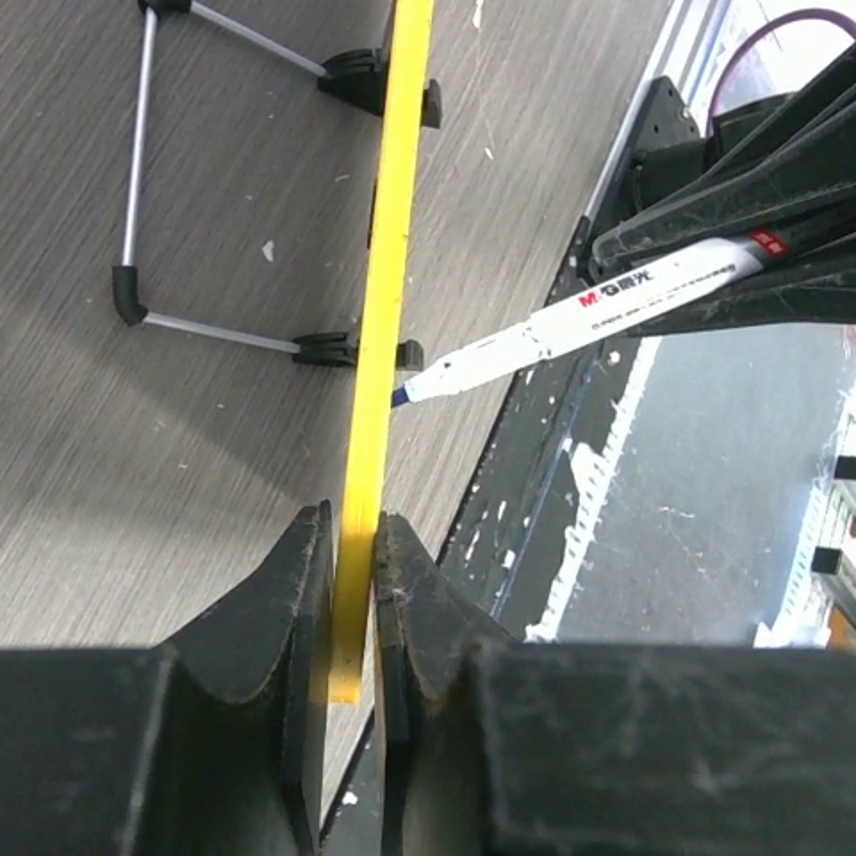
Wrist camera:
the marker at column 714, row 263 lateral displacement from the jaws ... Right: 3 inches
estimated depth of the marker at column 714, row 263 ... 6 inches
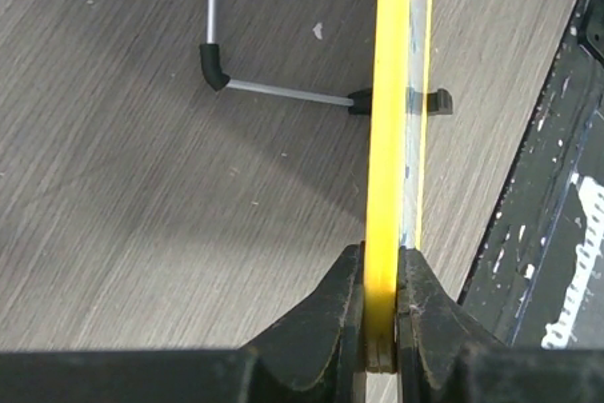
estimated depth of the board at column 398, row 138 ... 4 inches
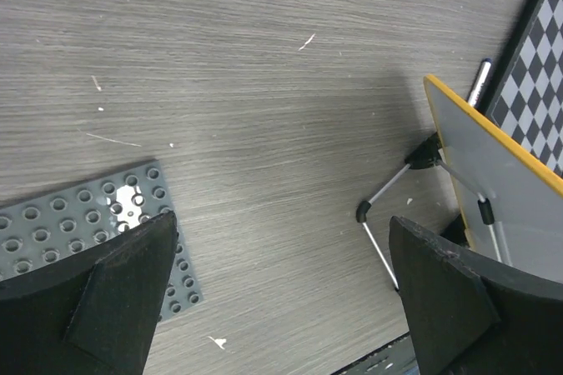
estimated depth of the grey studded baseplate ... 9 inches
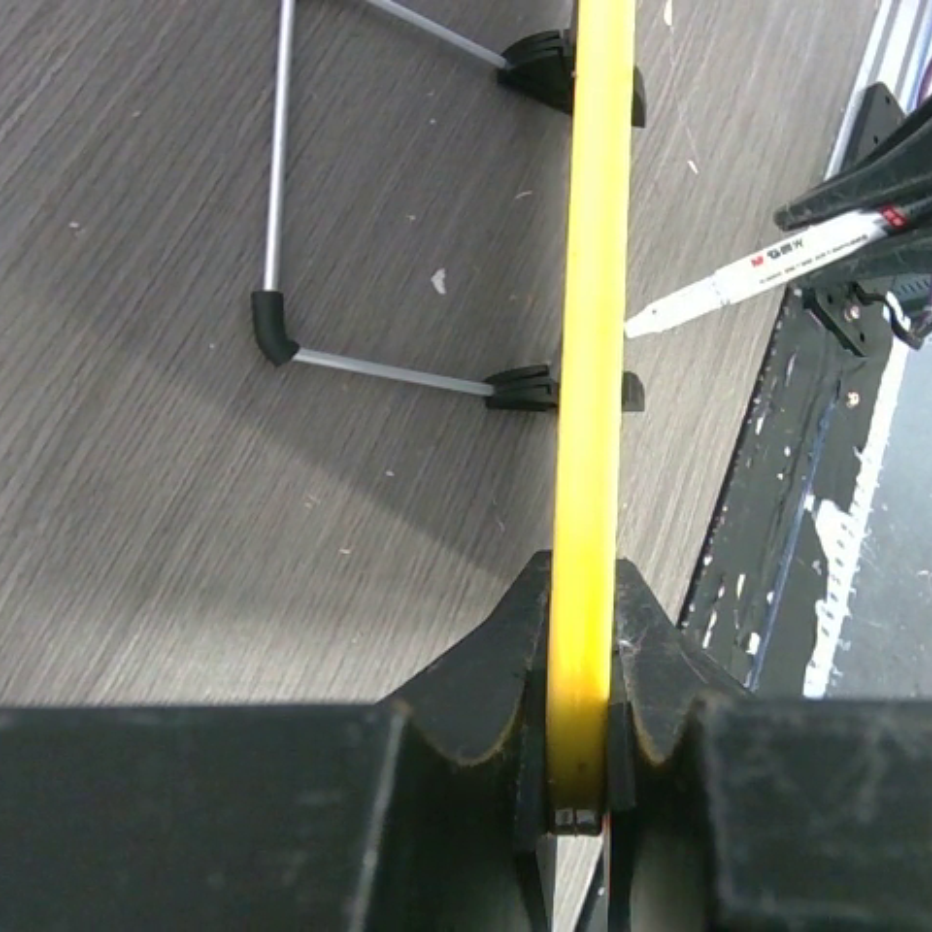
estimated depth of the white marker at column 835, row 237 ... 9 inches
